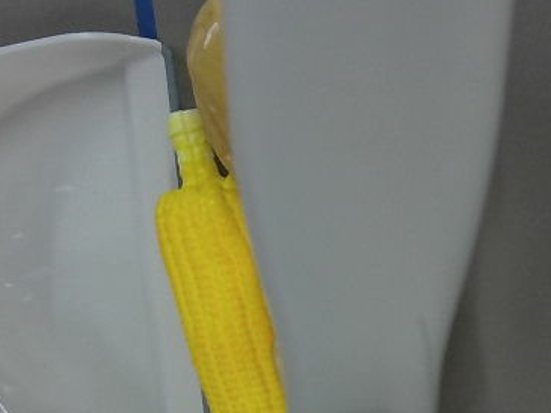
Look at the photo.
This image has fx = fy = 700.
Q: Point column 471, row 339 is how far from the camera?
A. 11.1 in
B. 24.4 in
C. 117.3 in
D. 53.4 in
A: A
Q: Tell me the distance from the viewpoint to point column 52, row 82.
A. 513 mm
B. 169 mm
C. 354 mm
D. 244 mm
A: C
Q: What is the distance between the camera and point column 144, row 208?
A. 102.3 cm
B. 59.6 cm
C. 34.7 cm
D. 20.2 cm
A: C
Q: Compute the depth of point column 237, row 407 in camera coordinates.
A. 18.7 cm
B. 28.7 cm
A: B
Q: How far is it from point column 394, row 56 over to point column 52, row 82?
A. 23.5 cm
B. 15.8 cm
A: A
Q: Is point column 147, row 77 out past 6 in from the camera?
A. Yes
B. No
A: A
